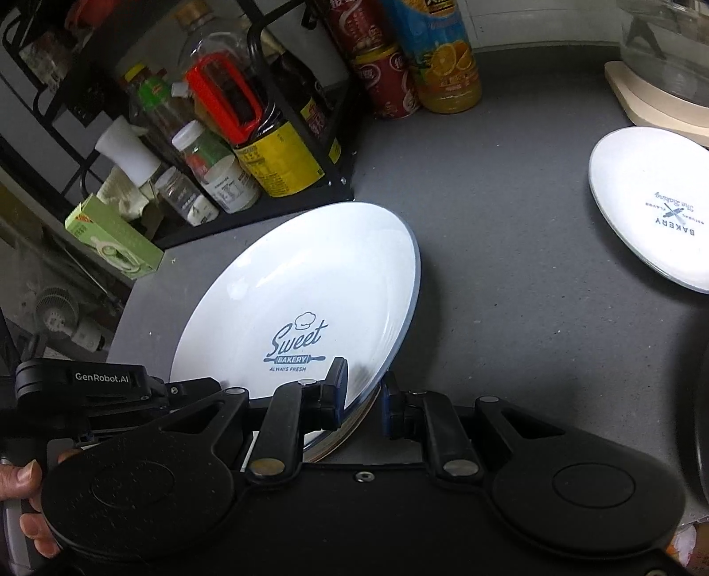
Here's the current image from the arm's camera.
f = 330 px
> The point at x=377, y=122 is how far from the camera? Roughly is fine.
Roughly 38 cm.
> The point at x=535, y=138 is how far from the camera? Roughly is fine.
Roughly 27 cm.
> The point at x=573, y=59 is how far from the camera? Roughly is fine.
Roughly 27 cm.
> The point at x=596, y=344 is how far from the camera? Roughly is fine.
Roughly 17 cm.
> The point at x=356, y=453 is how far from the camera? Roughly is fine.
Roughly 20 cm.
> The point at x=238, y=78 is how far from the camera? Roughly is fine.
Roughly 23 cm.
